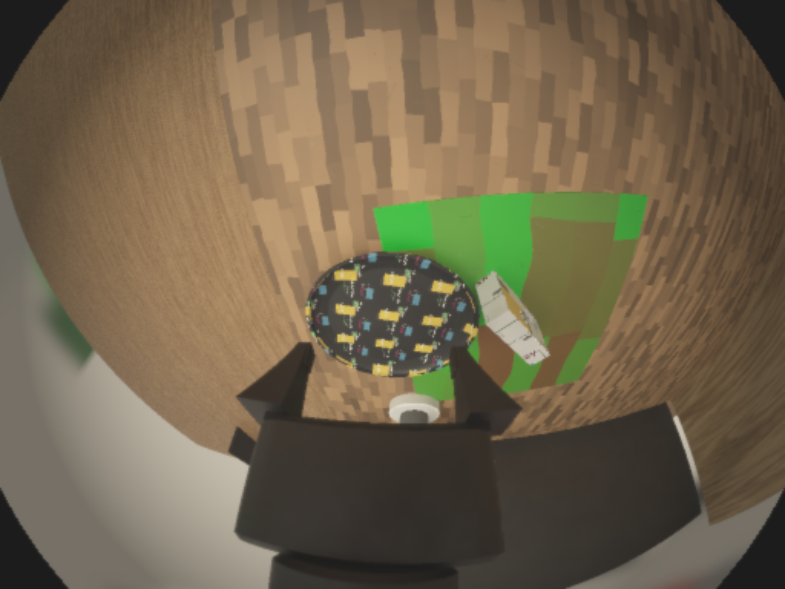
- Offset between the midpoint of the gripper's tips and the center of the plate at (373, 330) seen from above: 11.3 cm
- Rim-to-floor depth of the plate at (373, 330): 1.1 cm
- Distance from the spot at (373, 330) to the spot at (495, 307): 15.5 cm
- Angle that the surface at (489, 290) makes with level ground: 90°
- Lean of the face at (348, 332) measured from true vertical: 90°
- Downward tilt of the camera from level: 50°
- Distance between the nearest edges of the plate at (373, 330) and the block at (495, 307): 0.5 cm
